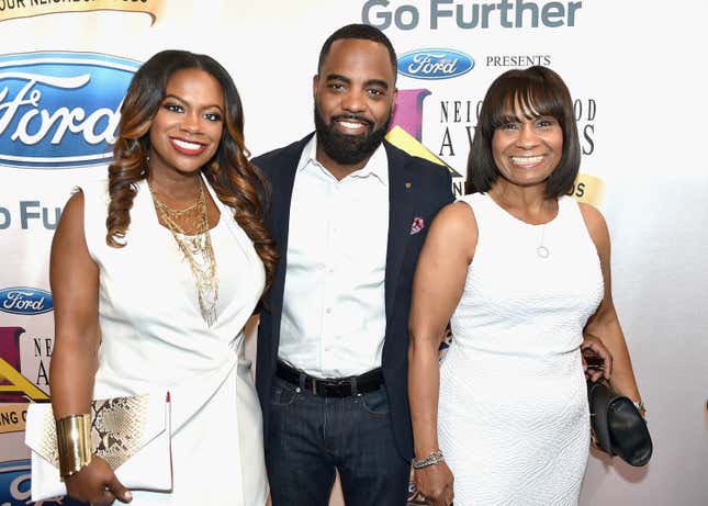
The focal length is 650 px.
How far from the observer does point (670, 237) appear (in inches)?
107

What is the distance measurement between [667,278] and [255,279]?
1860 mm

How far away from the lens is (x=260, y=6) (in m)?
2.68

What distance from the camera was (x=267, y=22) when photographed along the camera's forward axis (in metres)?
2.68

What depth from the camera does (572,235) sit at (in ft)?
6.03

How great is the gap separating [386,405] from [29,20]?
2.19m

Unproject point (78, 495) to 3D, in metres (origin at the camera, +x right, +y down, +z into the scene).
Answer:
(-0.66, 0.58, 1.55)

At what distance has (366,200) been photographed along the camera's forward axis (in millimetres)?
2020

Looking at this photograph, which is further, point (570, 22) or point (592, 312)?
point (570, 22)

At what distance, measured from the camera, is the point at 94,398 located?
162 centimetres

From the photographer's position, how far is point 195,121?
5.48 feet

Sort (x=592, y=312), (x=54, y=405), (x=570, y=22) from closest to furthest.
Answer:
(x=54, y=405) → (x=592, y=312) → (x=570, y=22)

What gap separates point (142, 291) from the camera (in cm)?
157

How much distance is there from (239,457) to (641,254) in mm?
1896

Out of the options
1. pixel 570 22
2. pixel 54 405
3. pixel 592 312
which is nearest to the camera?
pixel 54 405

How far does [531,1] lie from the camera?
8.58 feet

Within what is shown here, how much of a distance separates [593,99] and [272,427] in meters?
1.80

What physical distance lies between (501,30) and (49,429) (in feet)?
7.07

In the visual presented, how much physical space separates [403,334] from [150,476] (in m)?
0.81

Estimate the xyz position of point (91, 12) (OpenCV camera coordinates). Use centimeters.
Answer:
(-109, -100, 271)

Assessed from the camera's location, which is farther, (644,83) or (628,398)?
(644,83)

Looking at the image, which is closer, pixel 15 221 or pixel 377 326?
pixel 377 326

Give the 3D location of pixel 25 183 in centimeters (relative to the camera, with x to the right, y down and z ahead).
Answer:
(-141, -30, 279)
